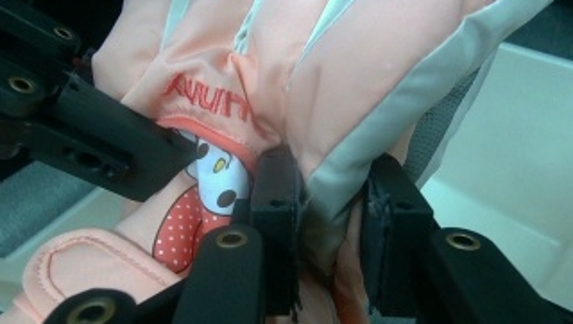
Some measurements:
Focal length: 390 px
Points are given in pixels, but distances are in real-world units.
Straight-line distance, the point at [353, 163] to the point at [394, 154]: 2.0 centimeters.
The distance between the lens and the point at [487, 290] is 5.8 centimeters.
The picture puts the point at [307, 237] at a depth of 9.7 centimeters.
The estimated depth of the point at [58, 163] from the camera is 9.7 centimeters.
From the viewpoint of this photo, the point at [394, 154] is 10.1 centimeters away.
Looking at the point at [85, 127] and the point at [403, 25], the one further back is the point at [85, 127].
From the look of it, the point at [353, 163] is 8.6 centimeters from the camera.
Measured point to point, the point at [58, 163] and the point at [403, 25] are 8.7 centimeters apart.
